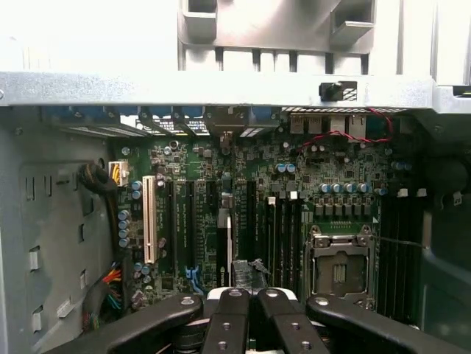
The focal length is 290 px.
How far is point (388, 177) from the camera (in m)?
0.30
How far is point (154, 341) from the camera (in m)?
0.09
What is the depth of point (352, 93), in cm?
14.7
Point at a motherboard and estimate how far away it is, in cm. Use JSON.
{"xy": [282, 202], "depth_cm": 29.0}
